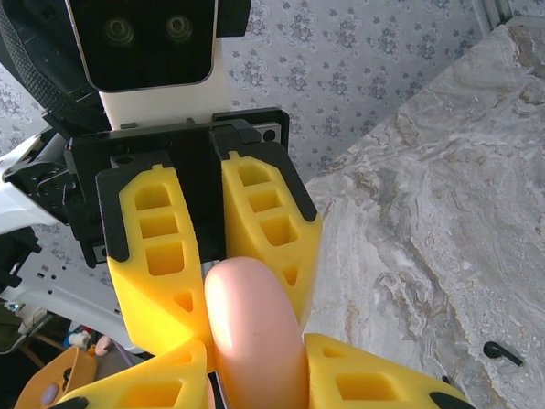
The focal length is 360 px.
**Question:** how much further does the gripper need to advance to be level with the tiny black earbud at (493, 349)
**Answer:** 18.8 cm.

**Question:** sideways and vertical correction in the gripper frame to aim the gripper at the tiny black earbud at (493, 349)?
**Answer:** Right 23.4 cm, down 19.5 cm.

